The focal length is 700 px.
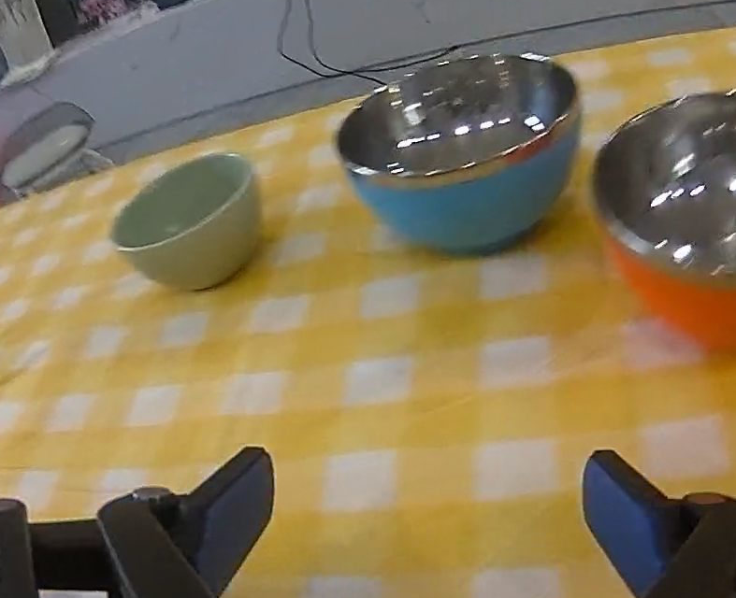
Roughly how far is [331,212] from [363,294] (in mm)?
91

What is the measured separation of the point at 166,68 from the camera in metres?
1.749

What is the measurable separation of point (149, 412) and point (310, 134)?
272mm

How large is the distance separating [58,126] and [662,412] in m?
1.492

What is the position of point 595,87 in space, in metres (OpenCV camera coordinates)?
(0.157, -0.149, 0.456)

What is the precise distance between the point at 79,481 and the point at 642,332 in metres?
0.281

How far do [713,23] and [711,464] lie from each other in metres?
1.467

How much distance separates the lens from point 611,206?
0.260m

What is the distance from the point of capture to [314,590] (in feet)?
0.806

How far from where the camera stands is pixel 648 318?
0.951 feet

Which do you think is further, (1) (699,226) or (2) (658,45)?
(2) (658,45)

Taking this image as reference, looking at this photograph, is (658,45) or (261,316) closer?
(261,316)

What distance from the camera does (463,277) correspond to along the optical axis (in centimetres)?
35.1

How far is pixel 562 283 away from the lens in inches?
12.78

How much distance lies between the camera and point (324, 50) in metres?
1.671

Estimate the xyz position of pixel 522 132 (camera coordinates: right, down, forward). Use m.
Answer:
(0.081, -0.089, 0.358)

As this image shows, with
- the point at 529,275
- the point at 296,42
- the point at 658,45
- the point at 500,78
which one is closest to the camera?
the point at 529,275

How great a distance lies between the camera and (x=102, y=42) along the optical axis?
1.721 metres

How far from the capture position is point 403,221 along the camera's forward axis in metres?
0.335

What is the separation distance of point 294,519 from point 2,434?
0.221 m

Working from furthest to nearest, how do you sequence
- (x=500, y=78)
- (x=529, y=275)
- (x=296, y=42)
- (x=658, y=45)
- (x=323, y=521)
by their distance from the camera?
(x=296, y=42)
(x=658, y=45)
(x=500, y=78)
(x=529, y=275)
(x=323, y=521)

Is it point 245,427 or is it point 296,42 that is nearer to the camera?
point 245,427

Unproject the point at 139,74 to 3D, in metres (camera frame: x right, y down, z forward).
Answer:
(-0.629, -0.605, 1.772)
